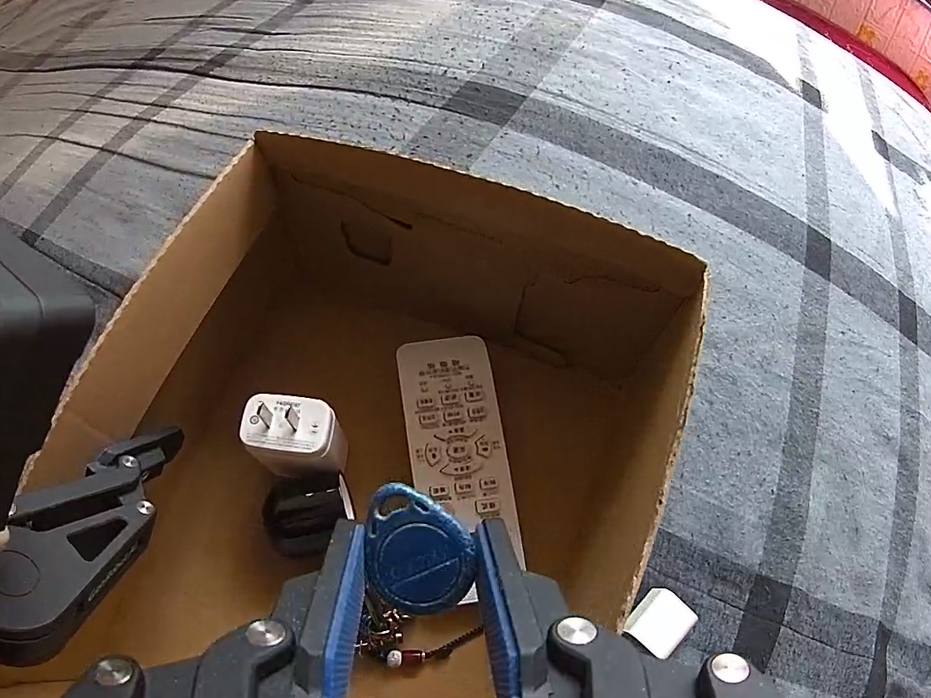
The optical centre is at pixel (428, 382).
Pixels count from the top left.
Operator: xyz of the white remote relative to the camera, in mm, axes x right, y down, z forward.
Robot: [17, 14, 249]
Operator: Measured from the camera, what are the coordinates of the blue key fob along x right, y down, z forward? Please use mm.
Robot: [0, 34, 115]
Operator: quick one: x, y, z of the white charger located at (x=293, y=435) from the camera in mm? axes x right, y down, z forward.
Robot: [-56, 15, 222]
